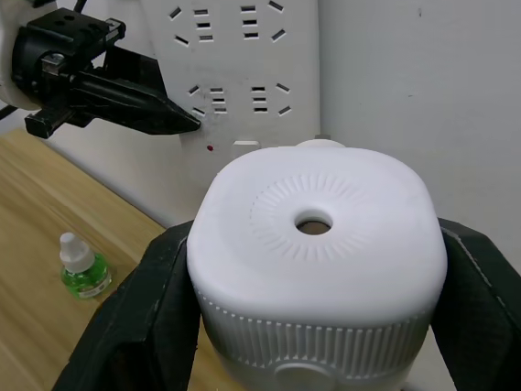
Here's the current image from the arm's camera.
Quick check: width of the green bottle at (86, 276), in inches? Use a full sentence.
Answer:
The green bottle at (86, 276) measures 1.6 in across.
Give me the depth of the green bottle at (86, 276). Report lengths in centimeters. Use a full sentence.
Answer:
The estimated depth of the green bottle at (86, 276) from the camera is 35.2 cm.
